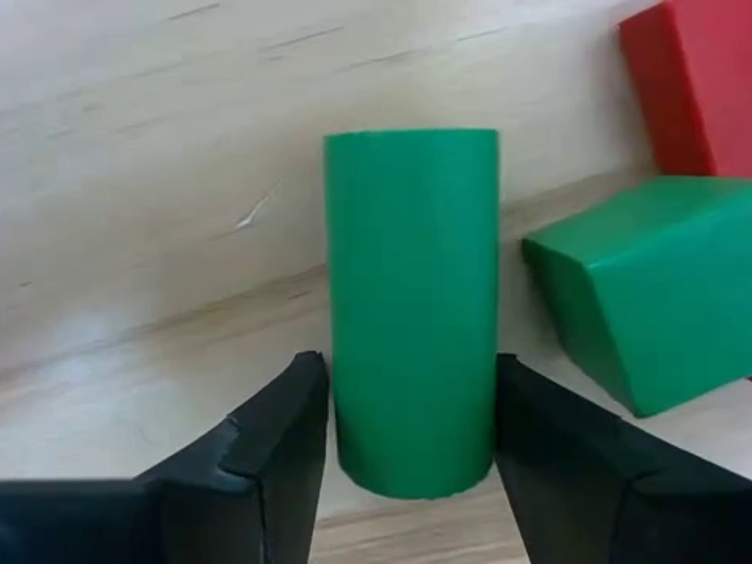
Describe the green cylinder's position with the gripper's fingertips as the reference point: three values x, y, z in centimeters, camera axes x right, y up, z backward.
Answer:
(-0.3, 3.5, 3.3)
